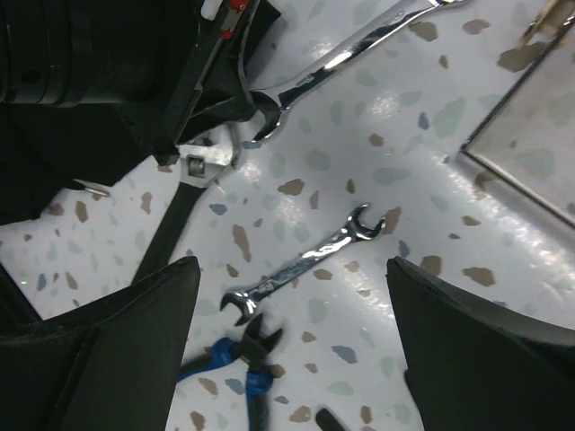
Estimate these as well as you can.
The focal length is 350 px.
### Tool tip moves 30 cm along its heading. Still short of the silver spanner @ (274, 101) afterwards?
No.

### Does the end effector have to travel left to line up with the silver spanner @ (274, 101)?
Yes.

